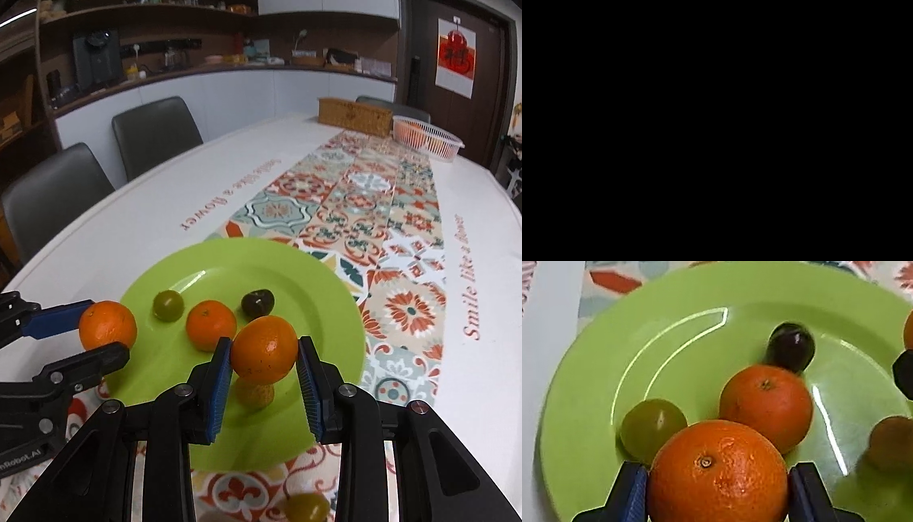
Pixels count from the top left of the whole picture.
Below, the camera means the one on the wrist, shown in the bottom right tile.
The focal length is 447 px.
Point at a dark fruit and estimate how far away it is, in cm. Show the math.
Position in the image: (790, 347)
Endpoints: (768, 339), (814, 354)
Span in the image = √((814 - 768)² + (354 - 339)²) = 48 px
Actual span ≈ 2.5 cm
Distance from the camera = focal length · actual span / span in the image = 447 · 2.5 / 48 = 23.3 cm
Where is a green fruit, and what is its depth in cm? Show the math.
Position in the image: (652, 425)
Endpoints: (624, 454), (671, 403)
Span in the image = √((671 - 624)² + (454 - 403)²) = 69 px
Actual span ≈ 3.0 cm
Distance from the camera = focal length · actual span / span in the image = 447 · 3.0 / 69 = 19.4 cm
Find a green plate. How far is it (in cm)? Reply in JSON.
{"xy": [651, 362], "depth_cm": 22.8}
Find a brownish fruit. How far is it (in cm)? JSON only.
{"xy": [898, 443], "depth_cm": 17.7}
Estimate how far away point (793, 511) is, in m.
0.112
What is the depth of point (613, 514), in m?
0.097
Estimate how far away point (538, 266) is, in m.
0.308
